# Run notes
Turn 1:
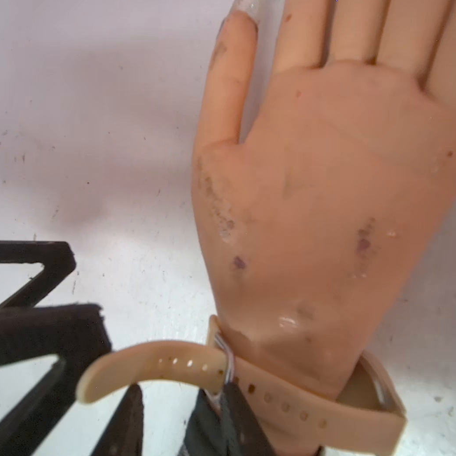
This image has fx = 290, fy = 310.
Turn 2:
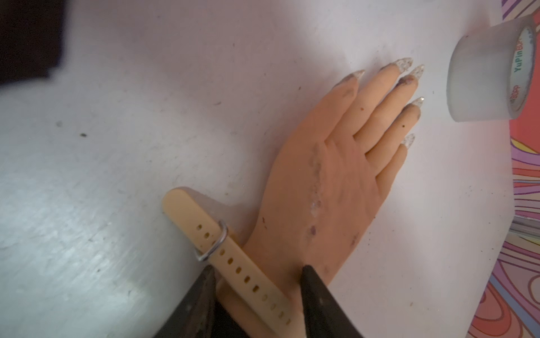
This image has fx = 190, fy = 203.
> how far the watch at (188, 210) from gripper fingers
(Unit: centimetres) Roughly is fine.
about 5 centimeters
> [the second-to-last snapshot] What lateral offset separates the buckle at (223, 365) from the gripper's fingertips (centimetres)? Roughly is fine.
right: 1 centimeter
